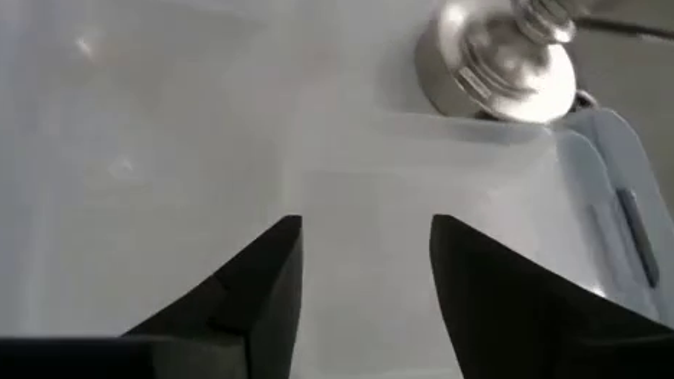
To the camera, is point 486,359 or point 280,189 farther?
point 280,189

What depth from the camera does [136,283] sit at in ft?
0.824

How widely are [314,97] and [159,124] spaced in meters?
0.107

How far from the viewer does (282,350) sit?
0.276ft

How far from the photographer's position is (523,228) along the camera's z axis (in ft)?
1.130

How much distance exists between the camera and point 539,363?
6.7cm

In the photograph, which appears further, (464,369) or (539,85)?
(539,85)

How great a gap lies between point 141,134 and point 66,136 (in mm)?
40

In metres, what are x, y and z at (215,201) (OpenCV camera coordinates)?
(-0.073, 0.007, 0.282)

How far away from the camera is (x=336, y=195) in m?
0.308

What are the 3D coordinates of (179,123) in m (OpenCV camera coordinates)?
(-0.099, -0.042, 0.292)

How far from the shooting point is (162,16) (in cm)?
31.7

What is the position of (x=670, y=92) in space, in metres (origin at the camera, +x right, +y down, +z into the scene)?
(1.382, -0.400, 1.920)

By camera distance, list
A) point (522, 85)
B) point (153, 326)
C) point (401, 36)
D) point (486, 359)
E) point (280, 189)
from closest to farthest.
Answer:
1. point (153, 326)
2. point (486, 359)
3. point (280, 189)
4. point (522, 85)
5. point (401, 36)

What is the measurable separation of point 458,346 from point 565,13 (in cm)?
27.8

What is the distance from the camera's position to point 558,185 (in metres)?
0.371

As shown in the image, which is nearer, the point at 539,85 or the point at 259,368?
the point at 259,368

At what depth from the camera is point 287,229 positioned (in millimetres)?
98

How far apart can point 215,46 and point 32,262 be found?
0.174 metres

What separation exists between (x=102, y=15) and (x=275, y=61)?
0.118m

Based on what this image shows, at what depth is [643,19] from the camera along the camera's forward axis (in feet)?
6.716

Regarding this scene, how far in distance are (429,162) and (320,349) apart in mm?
152

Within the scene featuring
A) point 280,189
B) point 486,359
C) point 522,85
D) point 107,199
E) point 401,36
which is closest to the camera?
point 486,359
